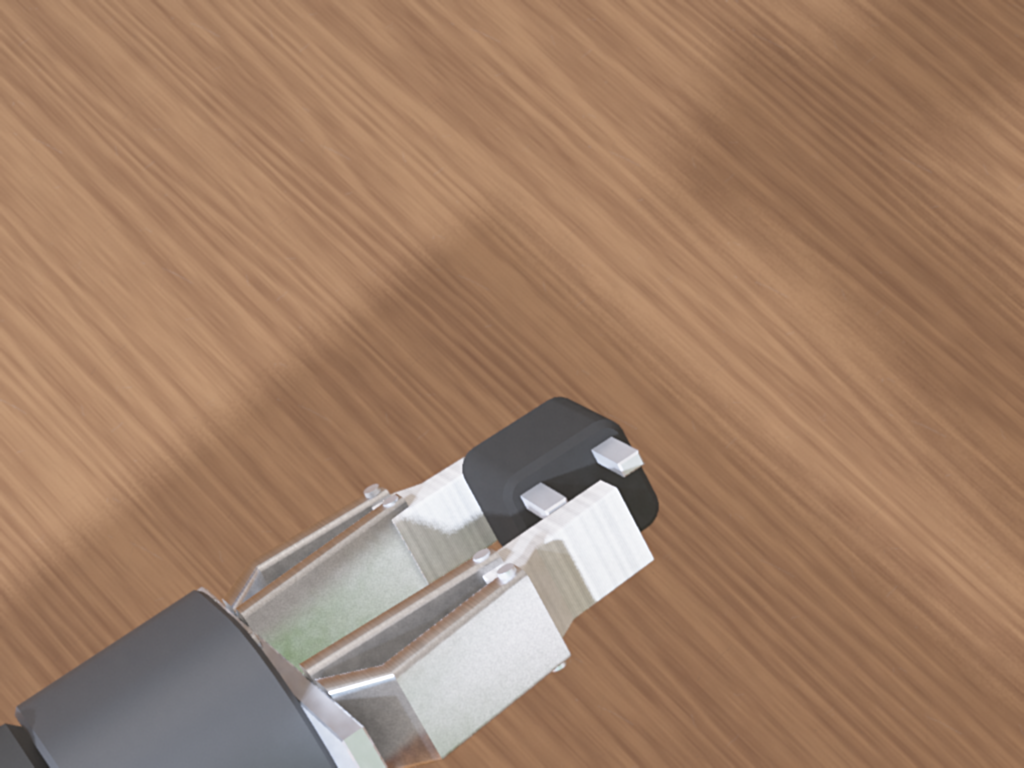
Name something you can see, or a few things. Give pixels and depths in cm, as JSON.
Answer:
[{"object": "plug", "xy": [554, 467], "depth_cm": 59.4}]

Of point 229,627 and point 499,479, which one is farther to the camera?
point 499,479

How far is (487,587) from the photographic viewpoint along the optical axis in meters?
0.549

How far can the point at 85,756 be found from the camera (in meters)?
0.539

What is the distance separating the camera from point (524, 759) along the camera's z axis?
1.549 m

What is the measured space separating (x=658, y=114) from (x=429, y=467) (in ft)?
1.109

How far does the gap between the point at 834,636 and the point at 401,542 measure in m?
1.003

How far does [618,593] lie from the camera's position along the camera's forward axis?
160.1cm

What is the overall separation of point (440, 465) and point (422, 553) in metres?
1.023

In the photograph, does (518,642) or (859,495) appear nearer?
(518,642)

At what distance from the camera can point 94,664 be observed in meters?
0.575

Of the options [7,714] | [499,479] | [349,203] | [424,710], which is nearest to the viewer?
[424,710]

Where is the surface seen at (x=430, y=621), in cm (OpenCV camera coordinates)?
(-2.0, 5.7, 55.9)

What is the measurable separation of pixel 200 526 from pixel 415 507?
3.371 feet

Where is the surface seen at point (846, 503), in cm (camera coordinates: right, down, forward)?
(23.3, 8.3, 162.8)

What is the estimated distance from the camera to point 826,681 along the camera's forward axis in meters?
1.570

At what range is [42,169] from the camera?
1758mm

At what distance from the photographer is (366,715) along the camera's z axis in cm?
54.0
